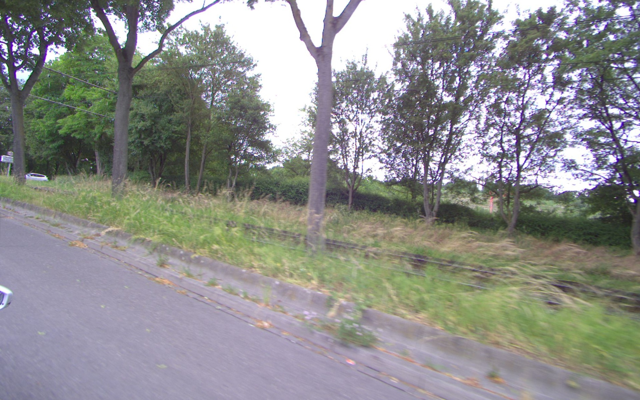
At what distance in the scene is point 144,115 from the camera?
2763cm

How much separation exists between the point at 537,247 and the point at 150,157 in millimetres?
29193

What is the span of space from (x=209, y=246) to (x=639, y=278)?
1512 cm

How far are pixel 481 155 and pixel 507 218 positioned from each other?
3611 millimetres

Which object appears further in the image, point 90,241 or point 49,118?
point 49,118

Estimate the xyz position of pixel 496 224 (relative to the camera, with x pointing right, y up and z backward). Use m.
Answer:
(10.13, -0.84, -19.09)

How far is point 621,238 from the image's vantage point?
1559cm

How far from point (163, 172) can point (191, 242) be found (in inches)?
1108

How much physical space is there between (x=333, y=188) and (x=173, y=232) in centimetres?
1777

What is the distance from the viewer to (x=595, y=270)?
12.7 meters

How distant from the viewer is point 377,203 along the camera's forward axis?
22190 mm

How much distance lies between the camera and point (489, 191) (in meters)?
18.3

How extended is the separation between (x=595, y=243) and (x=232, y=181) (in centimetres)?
2426

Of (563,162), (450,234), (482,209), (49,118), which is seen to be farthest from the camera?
(49,118)

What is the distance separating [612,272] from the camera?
12317mm

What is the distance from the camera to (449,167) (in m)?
22.0

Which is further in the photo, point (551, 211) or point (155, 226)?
point (551, 211)

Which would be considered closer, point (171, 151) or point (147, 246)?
point (147, 246)

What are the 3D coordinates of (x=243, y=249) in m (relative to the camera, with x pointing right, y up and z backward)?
(-1.37, -0.68, -5.77)

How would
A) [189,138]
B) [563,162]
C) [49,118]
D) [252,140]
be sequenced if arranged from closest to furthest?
[563,162]
[252,140]
[189,138]
[49,118]

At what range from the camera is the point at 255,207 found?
22677mm

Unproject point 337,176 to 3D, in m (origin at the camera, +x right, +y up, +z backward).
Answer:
(1.18, 2.34, -24.50)

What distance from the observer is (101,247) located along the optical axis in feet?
23.4
